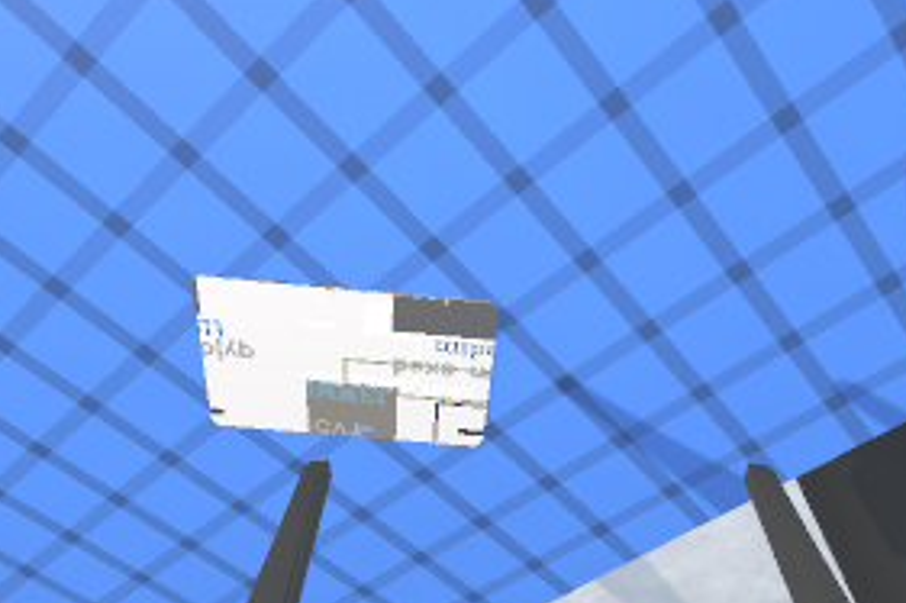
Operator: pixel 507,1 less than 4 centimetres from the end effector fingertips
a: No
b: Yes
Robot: a
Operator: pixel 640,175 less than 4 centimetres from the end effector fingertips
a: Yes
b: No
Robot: b
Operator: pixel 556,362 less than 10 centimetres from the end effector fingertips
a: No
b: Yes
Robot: b
